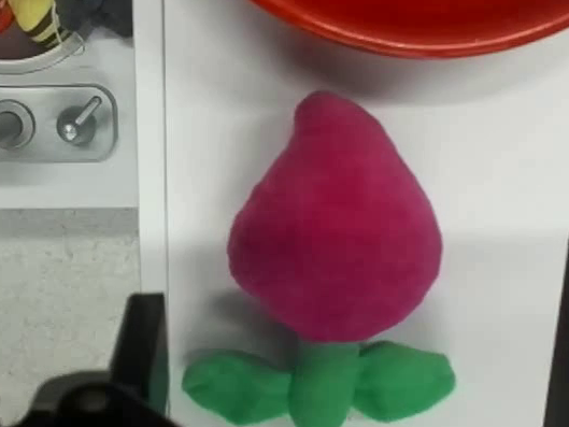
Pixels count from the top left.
In this photo, does pixel <383, 284> lie less than 20 inches from the point the shot was taken from? True or false? true
I'd like the distance from the camera to pixel <481, 79>. Reply in plain English. That's 10.0 inches.
what is distance of pixel <273, 125> to the camera
Reply in plain English. It's about 9.9 inches away.
Between pixel <50, 264> and pixel <219, 221>, which is further from where the shot was taken? Reply in plain English. It would be pixel <50, 264>.
Please tell me the depth of pixel <464, 222> as seen from the camera. Reply in plain English. I'd say 10.4 inches.
Tell me how far into the scene pixel <207, 117> sits, measured from the camera. Reply in plain English. It's roughly 9.8 inches from the lens.
Judging from the image, how far is pixel <207, 117> from pixel <481, 79>? Reply in plain English. Straight line: 3.5 inches.
I need the actual distance from pixel <383, 284> to pixel <464, 222>, not the on-screen one. Reply in plain English. My estimate is 2.1 inches.
